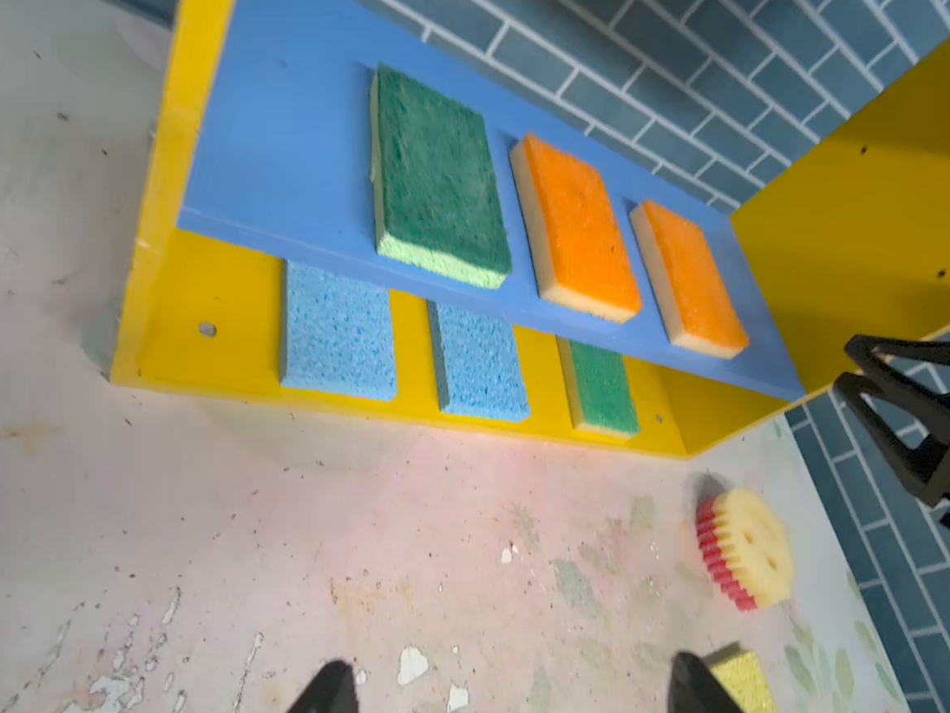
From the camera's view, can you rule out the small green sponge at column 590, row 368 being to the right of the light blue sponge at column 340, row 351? No.
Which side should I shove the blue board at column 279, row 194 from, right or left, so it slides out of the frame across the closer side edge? Right.
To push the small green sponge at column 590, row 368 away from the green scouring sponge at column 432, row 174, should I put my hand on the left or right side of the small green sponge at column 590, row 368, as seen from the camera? Left.
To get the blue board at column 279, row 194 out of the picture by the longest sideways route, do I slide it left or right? Right.
